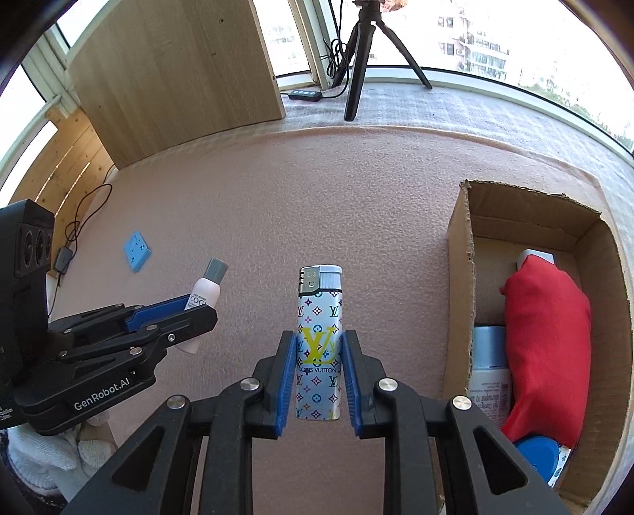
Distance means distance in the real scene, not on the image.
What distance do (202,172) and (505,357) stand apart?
1.368 ft

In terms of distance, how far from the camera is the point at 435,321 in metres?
0.169

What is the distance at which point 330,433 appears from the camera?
153mm

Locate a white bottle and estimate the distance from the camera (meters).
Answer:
(489, 364), 0.118 meters

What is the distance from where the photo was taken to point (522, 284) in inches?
4.22

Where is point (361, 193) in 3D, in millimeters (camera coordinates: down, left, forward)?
(-82, -44, 232)

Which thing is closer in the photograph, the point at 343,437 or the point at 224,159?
the point at 343,437

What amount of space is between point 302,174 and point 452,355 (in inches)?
9.20

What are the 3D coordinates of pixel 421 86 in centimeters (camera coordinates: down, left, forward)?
(-33.8, -18.5, 31.3)

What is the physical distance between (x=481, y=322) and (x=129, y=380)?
22.2cm

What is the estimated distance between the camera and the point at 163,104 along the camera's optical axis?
0.318m

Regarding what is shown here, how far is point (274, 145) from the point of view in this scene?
30.2 cm

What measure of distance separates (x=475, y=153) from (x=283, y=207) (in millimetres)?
240

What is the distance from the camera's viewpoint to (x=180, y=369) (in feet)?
0.654

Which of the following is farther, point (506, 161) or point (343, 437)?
point (506, 161)

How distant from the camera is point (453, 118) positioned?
264 mm

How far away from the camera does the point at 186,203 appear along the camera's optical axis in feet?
0.980

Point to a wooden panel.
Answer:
(170,67)

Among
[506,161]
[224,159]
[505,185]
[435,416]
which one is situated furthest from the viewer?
[224,159]
